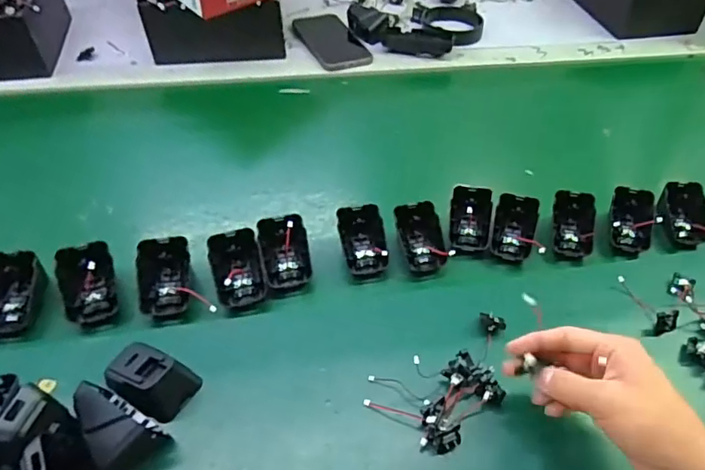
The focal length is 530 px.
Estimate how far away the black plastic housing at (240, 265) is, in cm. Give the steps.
Edge pixels: (227, 231), (247, 310)
Real size ≈ 7.5 cm
Size in the image = √((247 - 227)² + (310 - 231)²) = 81 px
Depth = focal length · real size / size in the image = 530 · 7.5 / 81 = 49.1 cm
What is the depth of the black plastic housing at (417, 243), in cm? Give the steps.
Edge pixels: (411, 203), (430, 275)
Real size ≈ 7.5 cm
Size in the image = √((430 - 411)² + (275 - 203)²) = 74 px
Depth = focal length · real size / size in the image = 530 · 7.5 / 74 = 53.7 cm
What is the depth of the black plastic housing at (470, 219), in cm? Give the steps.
Edge pixels: (472, 186), (467, 253)
Real size ≈ 7.0 cm
Size in the image = √((472 - 467)² + (253 - 186)²) = 67 px
Depth = focal length · real size / size in the image = 530 · 7.0 / 67 = 55.4 cm
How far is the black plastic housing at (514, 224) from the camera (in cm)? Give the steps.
Edge pixels: (519, 195), (507, 262)
Real size ≈ 7.1 cm
Size in the image = √((519 - 507)² + (262 - 195)²) = 68 px
Depth = focal length · real size / size in the image = 530 · 7.1 / 68 = 55.3 cm
